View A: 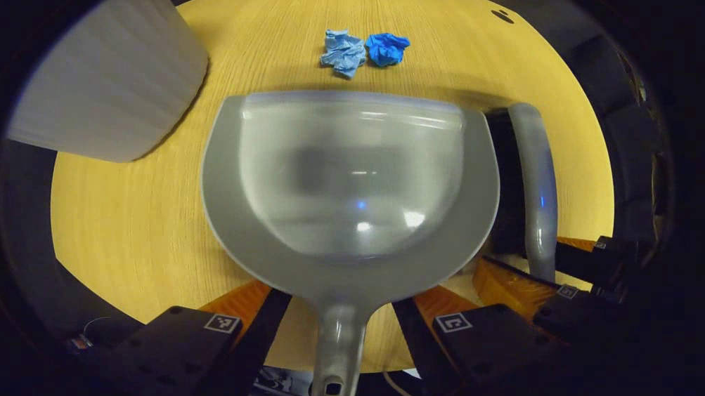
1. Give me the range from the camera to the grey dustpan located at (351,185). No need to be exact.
About 16 centimeters.
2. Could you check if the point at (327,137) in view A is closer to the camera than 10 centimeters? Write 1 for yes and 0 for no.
0
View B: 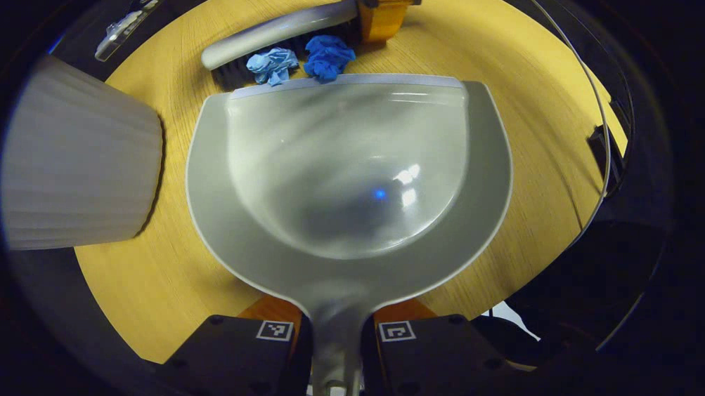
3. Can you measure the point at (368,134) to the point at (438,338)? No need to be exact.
About 14 centimeters, straight-line.
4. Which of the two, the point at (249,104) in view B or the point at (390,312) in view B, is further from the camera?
The point at (249,104) in view B is further away.
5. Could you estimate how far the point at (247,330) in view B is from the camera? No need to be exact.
The camera is 7 centimeters from the point at (247,330) in view B.
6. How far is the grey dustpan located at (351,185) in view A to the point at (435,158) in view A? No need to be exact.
7 centimeters or so.
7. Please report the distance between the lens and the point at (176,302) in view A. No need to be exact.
Somewhere near 16 centimeters.
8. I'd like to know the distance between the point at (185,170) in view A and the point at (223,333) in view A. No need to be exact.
Close to 18 centimeters.
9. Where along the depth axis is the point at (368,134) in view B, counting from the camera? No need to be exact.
The point at (368,134) in view B sits about 15 centimeters away.
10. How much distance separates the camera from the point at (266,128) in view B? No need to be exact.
Close to 15 centimeters.
